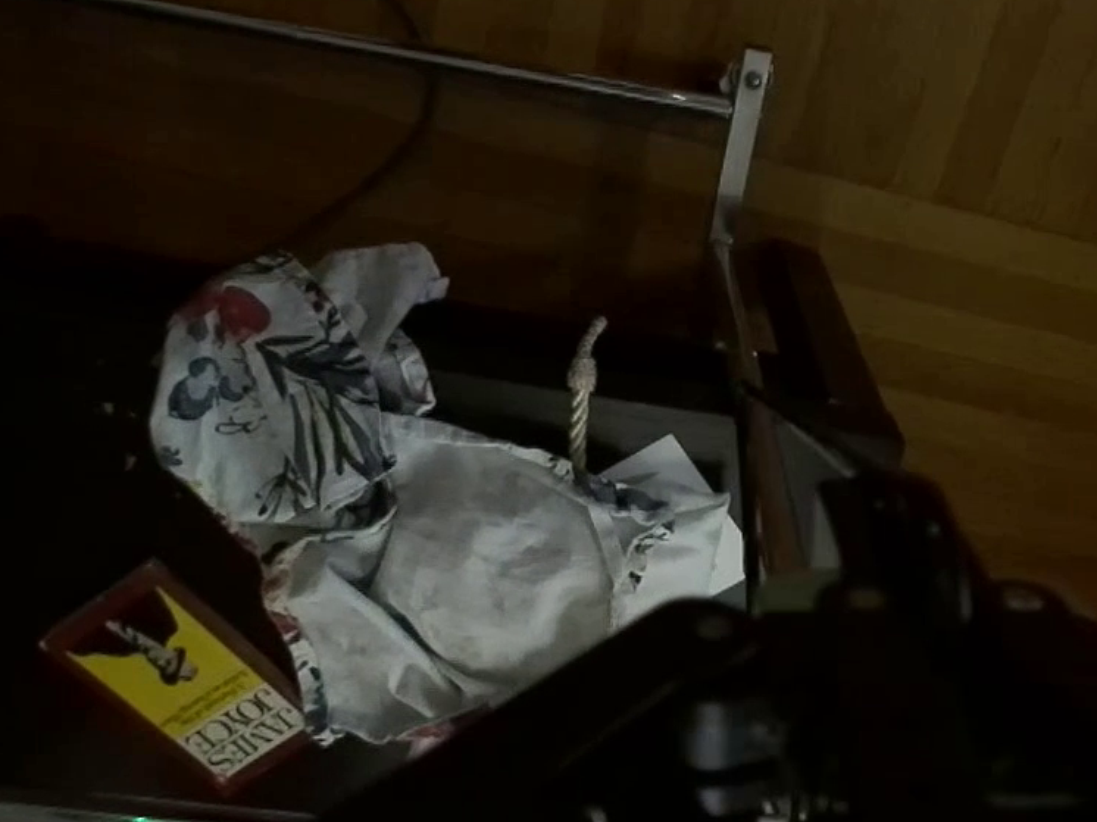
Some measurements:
Prompt: What is the real-world size of the yellow book at (211, 694) at its longest?
Response: 187 mm.

